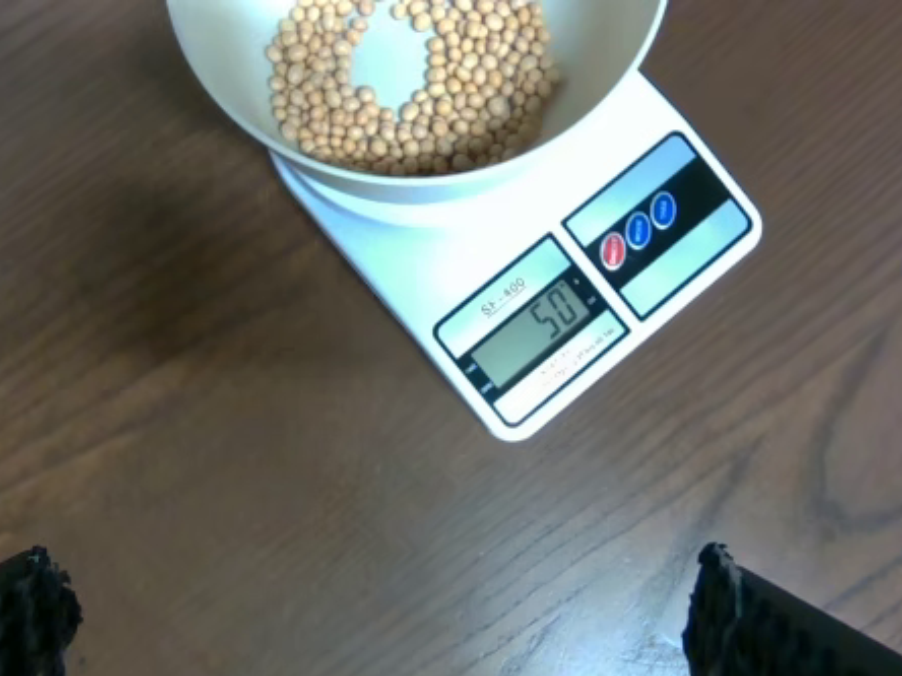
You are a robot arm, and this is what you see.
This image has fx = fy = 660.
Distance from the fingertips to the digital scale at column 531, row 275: eight inches.
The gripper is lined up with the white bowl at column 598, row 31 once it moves three inches to the right and three inches up.
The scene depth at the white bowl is ten inches.
